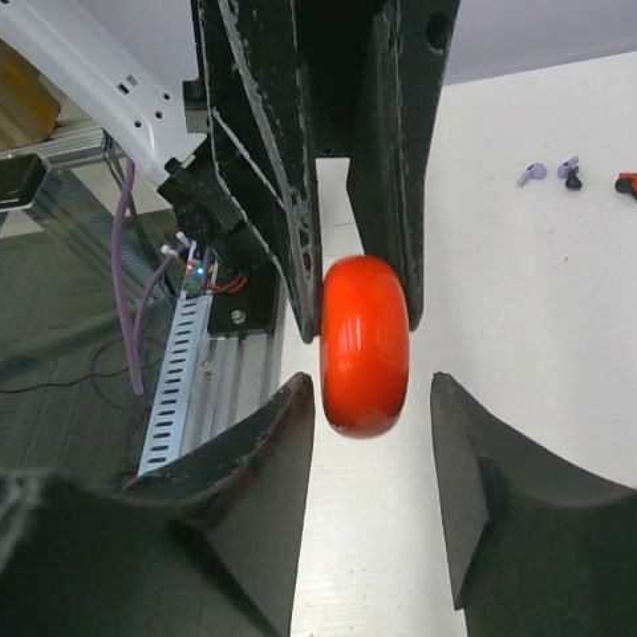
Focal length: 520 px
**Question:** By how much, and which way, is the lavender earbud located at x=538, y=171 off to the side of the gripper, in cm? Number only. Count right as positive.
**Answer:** 16

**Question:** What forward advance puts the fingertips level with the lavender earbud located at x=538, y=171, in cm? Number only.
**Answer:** 38

